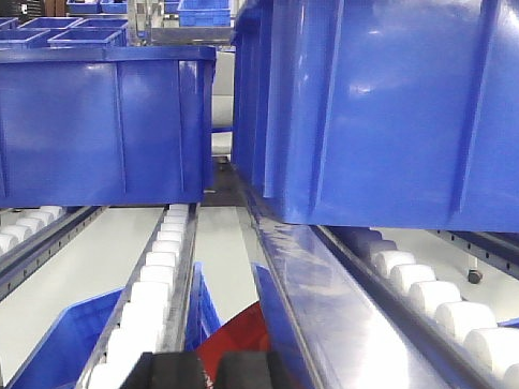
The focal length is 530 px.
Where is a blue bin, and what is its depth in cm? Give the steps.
Position in the image: (109, 129)
Edges: (52, 49), (55, 203)
Size in the image = √((55 − 52)² + (203 − 49)²) = 154 px
Physical size ≈ 16.9 cm
Distance = focal length × physical size / size in the image = 530 × 16.9 / 154 = 58.2 cm
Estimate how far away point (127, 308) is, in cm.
30.4
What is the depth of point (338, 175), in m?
0.384
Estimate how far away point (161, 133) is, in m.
0.591
